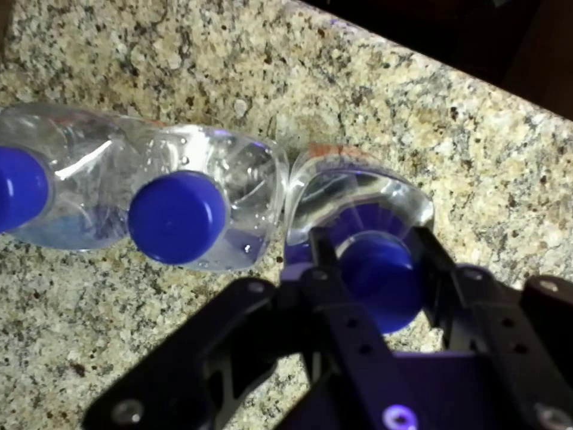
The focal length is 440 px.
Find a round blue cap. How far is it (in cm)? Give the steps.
Location: (375, 258)
Edge pixels: (354, 241), (415, 316)
Size in pixels = √((415 - 354)² + (316 - 241)²) = 97 px
True size ≈ 3.3 cm
Distance = focal length · true size / size in pixels = 440 · 3.3 / 97 = 15.0 cm
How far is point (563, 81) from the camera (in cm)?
75.0
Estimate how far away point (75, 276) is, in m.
0.335
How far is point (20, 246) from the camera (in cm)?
33.1
